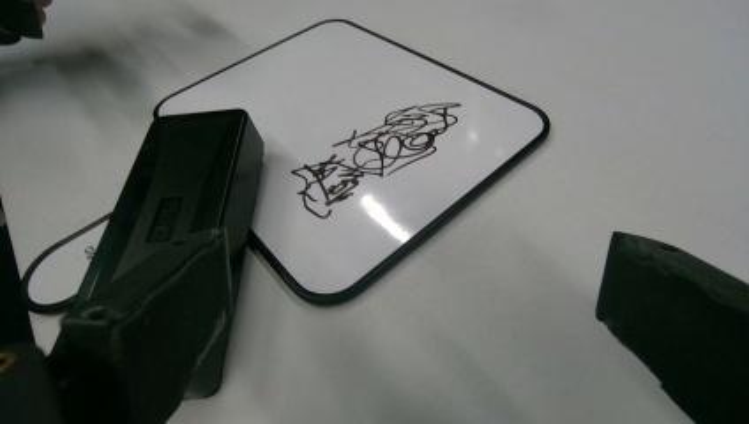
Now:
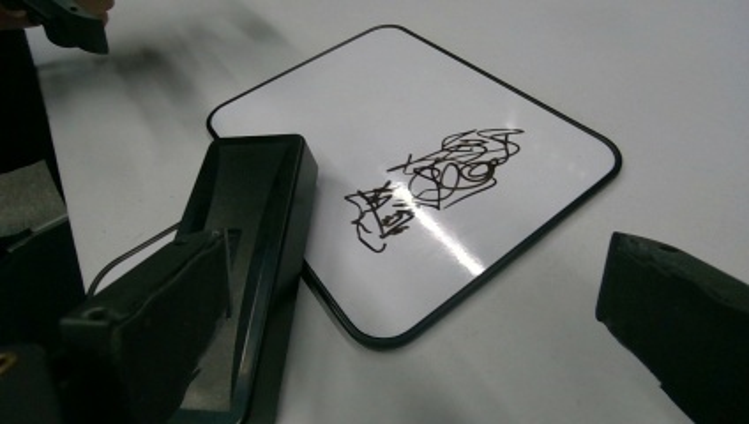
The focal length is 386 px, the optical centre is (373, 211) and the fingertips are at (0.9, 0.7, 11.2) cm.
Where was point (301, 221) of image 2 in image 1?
[247, 193]
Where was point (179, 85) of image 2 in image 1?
[124, 81]
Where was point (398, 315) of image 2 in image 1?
[342, 272]
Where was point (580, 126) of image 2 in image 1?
[512, 98]
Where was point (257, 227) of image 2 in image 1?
[198, 193]
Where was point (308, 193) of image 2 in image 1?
[254, 168]
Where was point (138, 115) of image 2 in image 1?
[81, 111]
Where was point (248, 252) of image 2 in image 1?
[189, 216]
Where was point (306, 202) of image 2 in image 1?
[253, 176]
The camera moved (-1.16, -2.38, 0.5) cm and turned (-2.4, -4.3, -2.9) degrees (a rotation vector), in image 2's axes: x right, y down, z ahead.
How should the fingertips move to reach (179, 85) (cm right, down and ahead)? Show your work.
Match in image 1: (124, 81)
Lens distortion: small
Corrected for the turn = (124, 81) rotated by (2.4, 4.3, 2.9) degrees = (167, 57)
Shift in y = 57 - 85 = -28 px
Pixels from centre = 57 - 211 = -154 px
Depth = (focal length * move down - pixels from centre * move ahead) / shift = (386 * (-2.38) - (-154) * 0.5) / (-28) = (-918.68 - (-77)) / (-28) = -841.68 / (-28) = 30.1 cm
Right of the camera ≈ -15.3 cm
Down from the camera ≈ -9.9 cm
Offset = (right, down, depth) - fingertips = (-15.3, -9.9, 30.1) - (0.9, 0.7, 11.2) = (-16.2, -10.6, 18.9) cm
Would closing now pinch that exact spot? no
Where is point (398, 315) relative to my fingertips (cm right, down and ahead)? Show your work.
Match in image 1: (342, 272)
Lens distortion: small
Corrected for the turn = (342, 272) rotated by (2.4, 4.3, 2.9) degrees = (369, 254)
Shift in y = 254 - 315 = -61 px
Pixels from centre = 254 - 211 = 43 px
Depth = (focal length * move down - pixels from centre * move ahead) / shift = (386 * (-2.38) - 43 * 0.5) / (-61) = (-918.68 - 21.5) / (-61) = -940.18 / (-61) = 15.4 cm
Right of the camera = (x - centre x) * depth / focal length = (398 - 373) * 15.4 / 386 = 1.0 cm
Down from the camera = (y - centre y) * depth / focal length = (315 - 211) * 15.4 / 386 = 4.1 cm
Offset = (right, down, depth) - fingertips = (1.0, 4.1, 15.4) - (0.9, 0.7, 11.2) = (0.1, 3.4, 4.2) cm
Would closing now pinch that exact spot? no
